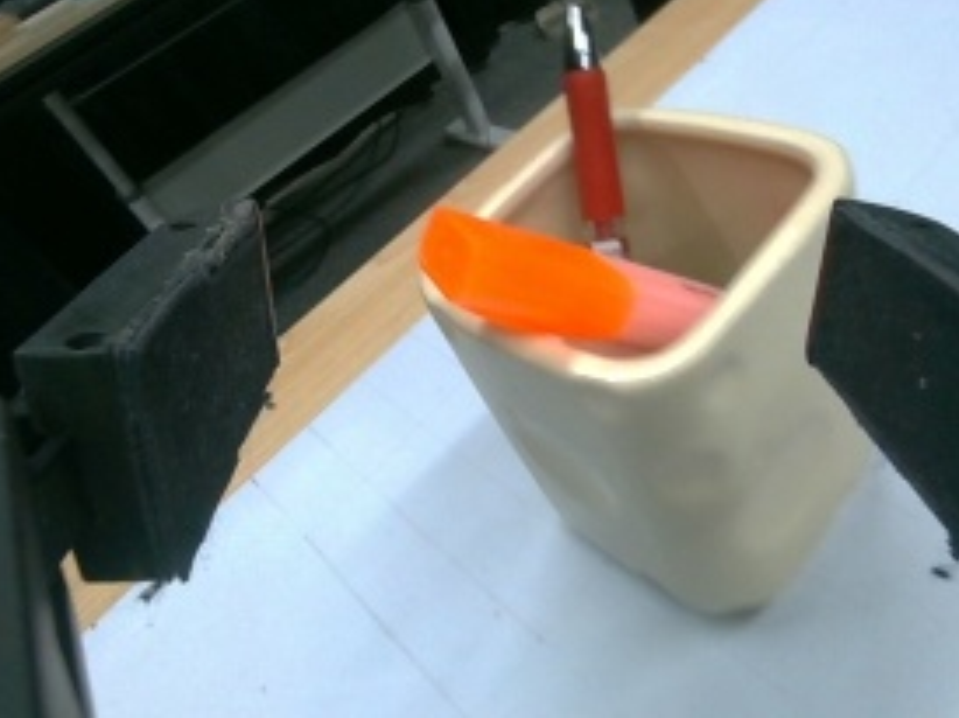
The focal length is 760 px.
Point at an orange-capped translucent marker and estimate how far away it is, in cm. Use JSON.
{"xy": [544, 288], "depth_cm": 14.8}
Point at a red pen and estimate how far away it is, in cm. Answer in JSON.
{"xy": [589, 106], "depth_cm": 19.6}
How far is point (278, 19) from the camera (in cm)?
157.1
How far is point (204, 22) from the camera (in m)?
1.469
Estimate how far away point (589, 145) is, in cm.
19.8
